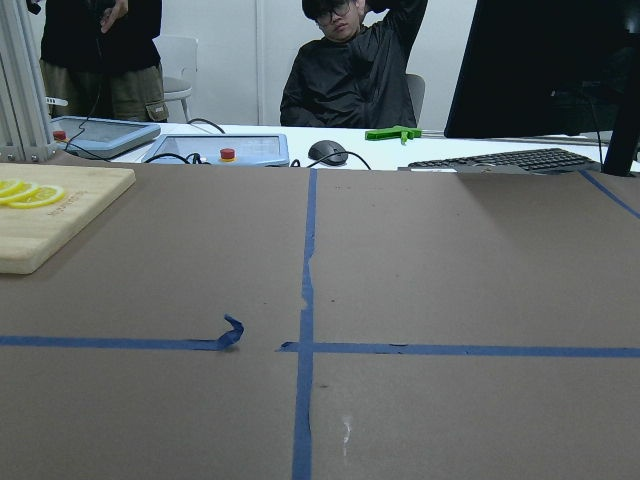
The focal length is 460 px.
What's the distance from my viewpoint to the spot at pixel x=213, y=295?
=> Approx. 38.0 centimeters.
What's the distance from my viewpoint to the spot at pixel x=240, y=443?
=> Approx. 25.3 centimeters.
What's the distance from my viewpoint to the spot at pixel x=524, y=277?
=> Approx. 42.4 centimeters.
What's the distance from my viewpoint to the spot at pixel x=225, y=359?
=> Approx. 31.2 centimeters.
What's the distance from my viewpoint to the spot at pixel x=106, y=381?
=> Approx. 29.0 centimeters.
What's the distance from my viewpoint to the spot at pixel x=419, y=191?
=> Approx. 61.2 centimeters.
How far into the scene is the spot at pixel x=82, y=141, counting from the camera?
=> Approx. 101.8 centimeters.
